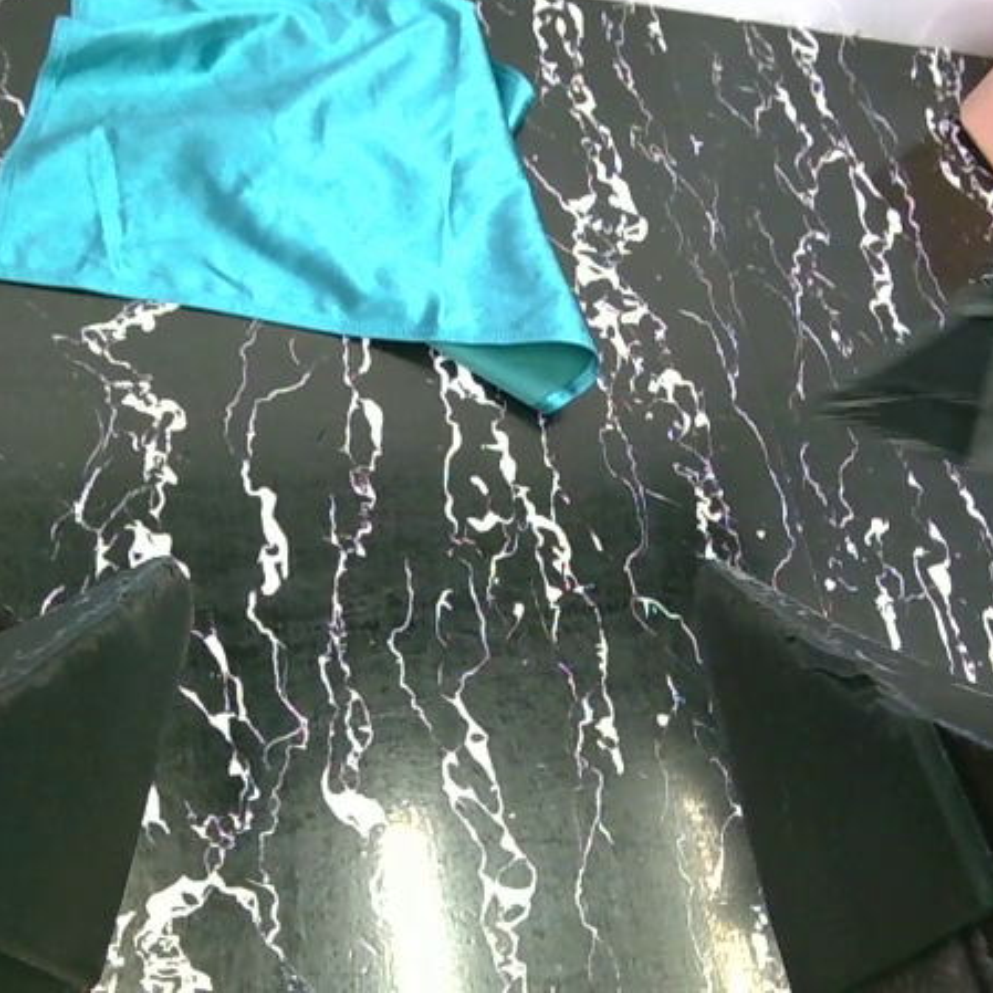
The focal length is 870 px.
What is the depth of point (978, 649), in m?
0.50
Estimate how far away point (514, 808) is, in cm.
39.3
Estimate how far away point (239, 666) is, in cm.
38.5
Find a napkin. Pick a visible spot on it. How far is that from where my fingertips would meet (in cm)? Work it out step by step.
Where the fingertips would meet: at (447, 582), depth ≈ 14.9 cm
Napkin: at (281, 153), depth ≈ 47.7 cm
Ahead = object depth − fingertip depth = 47.7 − 14.9 = 32.8 cm
Right of the fingertips ≈ -9.6 cm
Down from the fingertips ≈ -19.5 cm
Straight-line distance = √(ahead² + right² + down²) = √(32.8² + (-9.6)² + (-19.5)²) = 39.3 cm
